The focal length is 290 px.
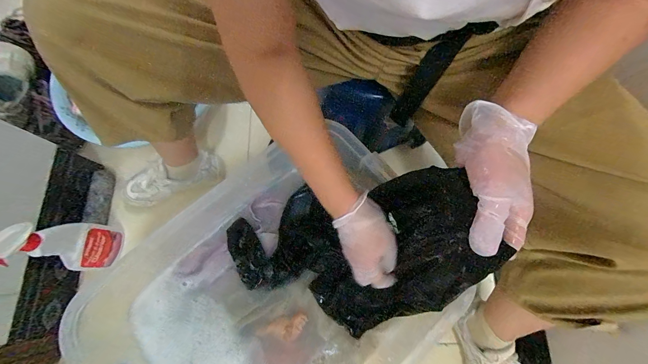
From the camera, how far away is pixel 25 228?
0.47 metres

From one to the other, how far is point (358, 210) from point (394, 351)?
0.806 feet

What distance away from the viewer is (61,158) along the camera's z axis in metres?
0.63

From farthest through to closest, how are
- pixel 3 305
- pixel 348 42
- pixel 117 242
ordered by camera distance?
pixel 117 242 > pixel 3 305 > pixel 348 42

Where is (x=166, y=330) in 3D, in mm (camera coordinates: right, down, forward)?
(-244, 230, 449)

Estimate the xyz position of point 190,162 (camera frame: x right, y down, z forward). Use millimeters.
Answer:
(-290, -43, 632)

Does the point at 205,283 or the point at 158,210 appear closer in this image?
the point at 205,283

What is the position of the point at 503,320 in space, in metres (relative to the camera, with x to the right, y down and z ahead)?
(0.307, 0.237, 0.495)

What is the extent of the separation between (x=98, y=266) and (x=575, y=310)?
0.86 meters

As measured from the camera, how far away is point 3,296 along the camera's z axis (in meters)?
0.51

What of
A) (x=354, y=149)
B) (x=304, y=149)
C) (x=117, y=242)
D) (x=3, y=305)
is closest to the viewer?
(x=304, y=149)

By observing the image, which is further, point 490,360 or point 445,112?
point 490,360

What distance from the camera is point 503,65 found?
357 mm

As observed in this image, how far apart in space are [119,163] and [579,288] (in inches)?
37.39

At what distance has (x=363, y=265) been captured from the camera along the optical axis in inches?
14.57

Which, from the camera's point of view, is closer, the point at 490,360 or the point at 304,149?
the point at 304,149

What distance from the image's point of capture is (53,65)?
346 millimetres

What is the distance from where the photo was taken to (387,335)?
451 mm

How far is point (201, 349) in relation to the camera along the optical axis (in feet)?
1.46

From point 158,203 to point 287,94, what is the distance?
575 millimetres

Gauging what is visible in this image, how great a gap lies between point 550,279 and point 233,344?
1.555ft

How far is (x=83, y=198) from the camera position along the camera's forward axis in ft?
2.15

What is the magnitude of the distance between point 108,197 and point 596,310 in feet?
3.10
